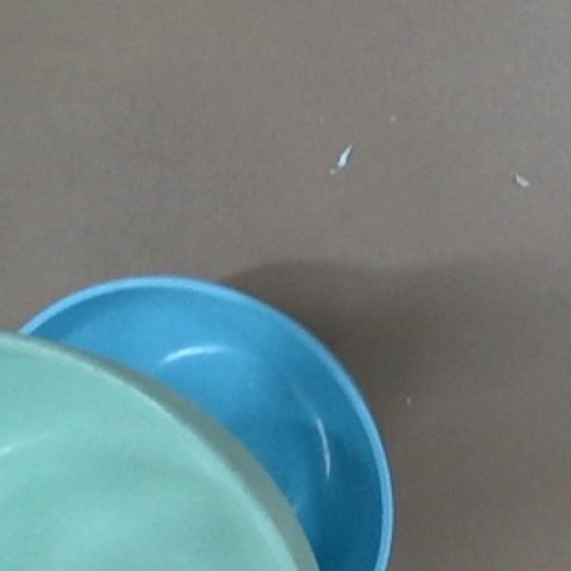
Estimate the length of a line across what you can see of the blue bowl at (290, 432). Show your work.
Actual size ≈ 11.0 cm
Edge pixels: (109, 281), (391, 532)
Size in pixels = √((391 - 109)² + (532 - 281)²) = 378 px
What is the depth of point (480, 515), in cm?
28.7
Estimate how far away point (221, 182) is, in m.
0.278
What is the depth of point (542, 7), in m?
0.253
